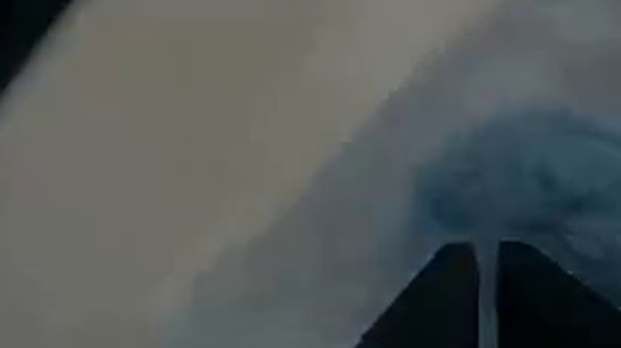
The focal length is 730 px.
Q: Range to the point at (x=68, y=116)?
A: 26.4 cm
Q: Is the point at (x=412, y=30) less than 17 cm from the camera? Reply YES or NO.
A: NO
Q: What is the true 3D distance from the point at (x=549, y=32) to the point at (x=412, y=30)?
A: 5.6 cm
Q: The point at (x=123, y=39) — depth?
A: 27.1 cm
